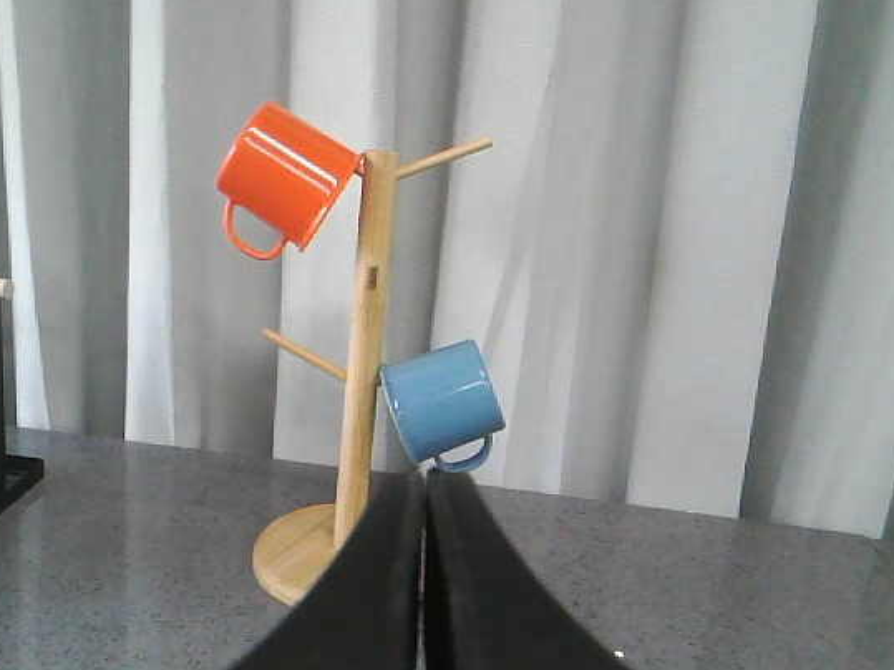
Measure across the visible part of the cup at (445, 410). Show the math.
Physical size ≈ 6.7 cm
Endpoints: (397, 427), (494, 395)
Size in pixels = √((494 − 397)² + (427 − 395)²) = 102 px
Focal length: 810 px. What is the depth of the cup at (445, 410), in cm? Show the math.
Depth = focal length × physical size / size in pixels = 810 × 6.7 / 102 = 53.2 cm
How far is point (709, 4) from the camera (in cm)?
59.6
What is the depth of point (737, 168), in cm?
61.8
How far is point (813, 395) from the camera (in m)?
0.674
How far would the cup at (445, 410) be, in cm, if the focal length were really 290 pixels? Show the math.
Depth = focal length × physical size / size in pixels = 290 × 6.7 / 102 = 19.0 cm
